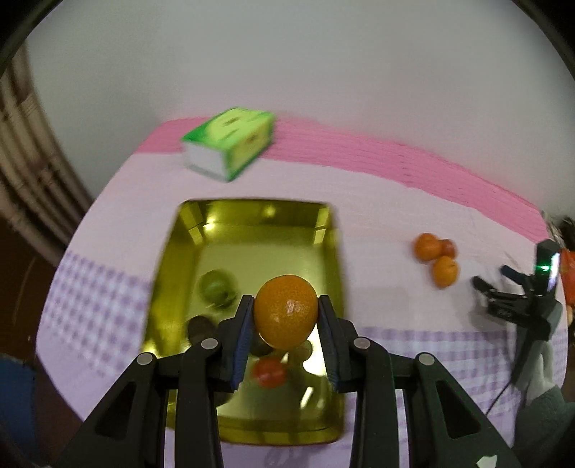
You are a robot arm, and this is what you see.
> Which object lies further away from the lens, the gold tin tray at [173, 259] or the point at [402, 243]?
The point at [402, 243]
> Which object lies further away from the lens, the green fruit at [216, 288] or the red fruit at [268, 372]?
The green fruit
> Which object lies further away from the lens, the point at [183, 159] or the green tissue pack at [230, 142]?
The point at [183, 159]
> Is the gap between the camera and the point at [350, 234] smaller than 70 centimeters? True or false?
True
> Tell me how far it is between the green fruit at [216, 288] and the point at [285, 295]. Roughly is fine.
About 11 centimeters
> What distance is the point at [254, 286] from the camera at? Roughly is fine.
About 23 centimeters
